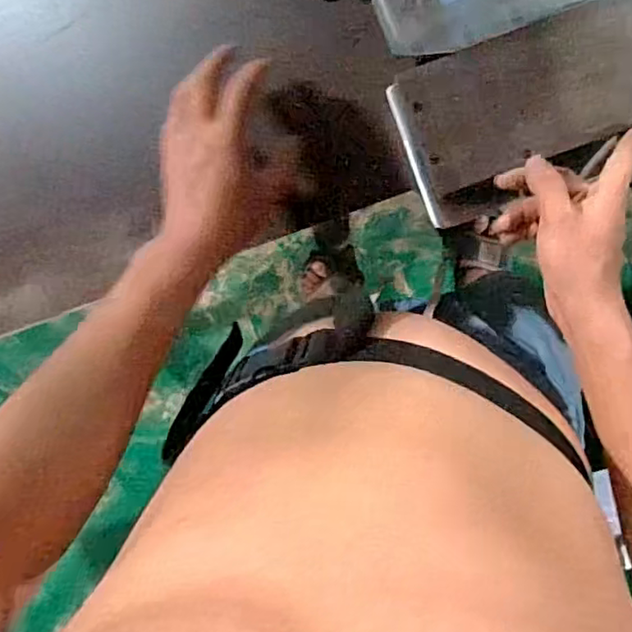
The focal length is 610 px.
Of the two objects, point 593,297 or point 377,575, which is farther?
point 593,297

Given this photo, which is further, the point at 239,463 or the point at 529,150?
the point at 529,150

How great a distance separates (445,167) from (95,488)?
0.350 meters

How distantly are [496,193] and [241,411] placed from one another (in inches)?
10.68

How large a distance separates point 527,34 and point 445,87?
8.0 centimetres

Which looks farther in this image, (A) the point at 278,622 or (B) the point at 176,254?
(B) the point at 176,254

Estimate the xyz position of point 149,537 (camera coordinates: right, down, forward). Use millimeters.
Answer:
(-85, 112, 361)

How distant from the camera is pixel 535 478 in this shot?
0.362 meters

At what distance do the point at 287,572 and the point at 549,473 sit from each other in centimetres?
17.5

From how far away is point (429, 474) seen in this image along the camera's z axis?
13.58 inches

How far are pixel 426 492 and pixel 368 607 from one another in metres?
0.075

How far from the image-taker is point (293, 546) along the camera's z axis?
0.311 metres

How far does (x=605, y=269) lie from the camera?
0.406 metres

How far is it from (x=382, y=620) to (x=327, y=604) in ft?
0.077

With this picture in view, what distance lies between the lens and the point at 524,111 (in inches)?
18.53

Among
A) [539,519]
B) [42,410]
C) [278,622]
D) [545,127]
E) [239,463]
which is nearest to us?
[278,622]

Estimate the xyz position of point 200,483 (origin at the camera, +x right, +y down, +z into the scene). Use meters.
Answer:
(-0.063, 0.091, 0.381)

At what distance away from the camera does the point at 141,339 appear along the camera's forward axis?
0.442 m

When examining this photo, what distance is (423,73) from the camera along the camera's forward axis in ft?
1.614

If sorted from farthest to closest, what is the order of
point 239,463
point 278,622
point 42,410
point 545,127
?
point 545,127
point 42,410
point 239,463
point 278,622

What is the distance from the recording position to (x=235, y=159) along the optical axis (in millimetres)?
465

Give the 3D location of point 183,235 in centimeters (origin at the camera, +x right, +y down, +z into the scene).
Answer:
(-9.3, -6.2, 45.1)

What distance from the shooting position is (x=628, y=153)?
1.430ft
